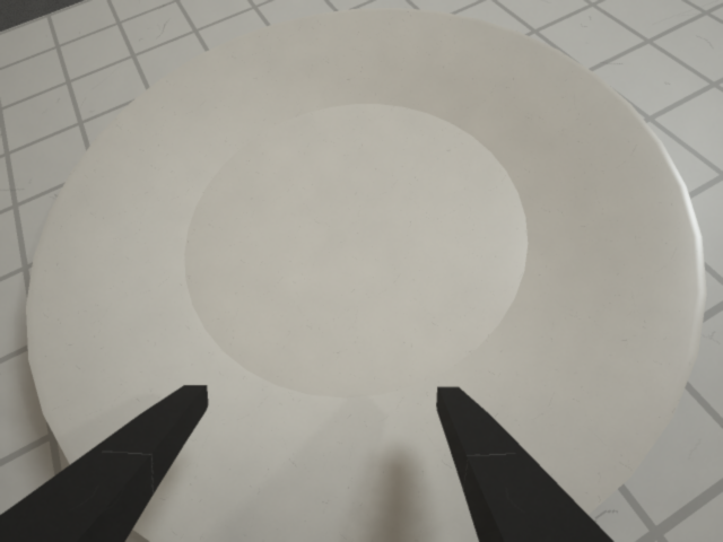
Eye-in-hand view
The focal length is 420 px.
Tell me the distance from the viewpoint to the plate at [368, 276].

17.7 centimetres.

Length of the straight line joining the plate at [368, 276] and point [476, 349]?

5.3 centimetres.

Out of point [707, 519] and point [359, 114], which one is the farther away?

Point [359, 114].

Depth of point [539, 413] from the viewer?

13.7 centimetres.

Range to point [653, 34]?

23.6 centimetres.

